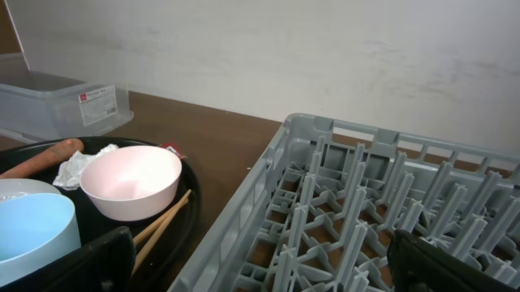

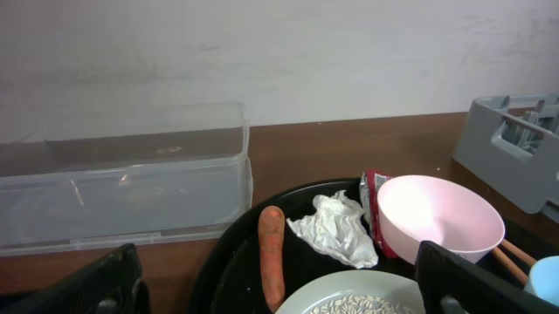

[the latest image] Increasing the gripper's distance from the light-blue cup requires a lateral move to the left.
